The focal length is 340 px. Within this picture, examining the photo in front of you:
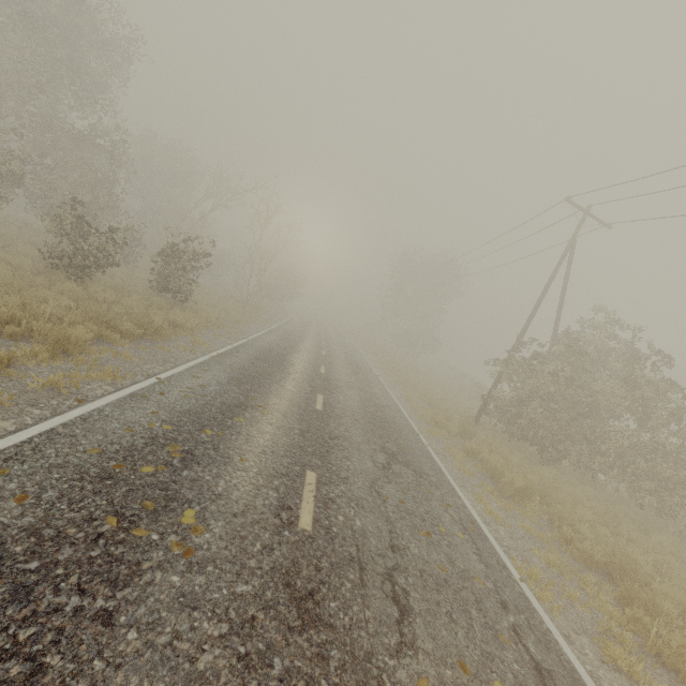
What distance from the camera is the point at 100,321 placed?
9.09 m

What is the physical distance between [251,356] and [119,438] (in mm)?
7698

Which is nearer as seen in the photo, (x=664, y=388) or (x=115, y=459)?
(x=115, y=459)

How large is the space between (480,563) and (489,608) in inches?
39.2

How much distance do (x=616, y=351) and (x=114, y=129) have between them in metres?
27.6

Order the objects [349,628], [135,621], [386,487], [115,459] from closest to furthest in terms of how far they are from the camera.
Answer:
[135,621] < [349,628] < [115,459] < [386,487]

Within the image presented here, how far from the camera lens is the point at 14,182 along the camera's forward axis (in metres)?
15.0

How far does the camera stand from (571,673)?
13.0 feet

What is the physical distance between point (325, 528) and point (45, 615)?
113 inches

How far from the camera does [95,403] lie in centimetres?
549

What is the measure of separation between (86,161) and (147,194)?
13.8 m

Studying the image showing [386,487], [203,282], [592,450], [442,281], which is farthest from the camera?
[442,281]

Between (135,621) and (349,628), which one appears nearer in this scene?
(135,621)

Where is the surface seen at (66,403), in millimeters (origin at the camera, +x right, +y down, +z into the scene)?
(-4338, 952, 5391)

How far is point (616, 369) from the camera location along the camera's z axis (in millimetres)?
14320

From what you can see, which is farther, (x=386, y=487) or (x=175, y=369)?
(x=175, y=369)

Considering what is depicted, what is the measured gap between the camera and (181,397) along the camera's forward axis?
6844 millimetres

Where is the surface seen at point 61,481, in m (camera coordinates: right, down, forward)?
(-3.00, 1.48, 3.65)

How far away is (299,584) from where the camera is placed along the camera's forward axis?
11.5 feet

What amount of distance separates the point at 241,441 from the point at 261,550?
2.44m

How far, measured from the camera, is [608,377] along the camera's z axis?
13.8 metres

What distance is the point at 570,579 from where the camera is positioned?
6398 mm

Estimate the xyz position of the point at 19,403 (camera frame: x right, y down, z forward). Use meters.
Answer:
(-4.70, 0.88, 4.99)
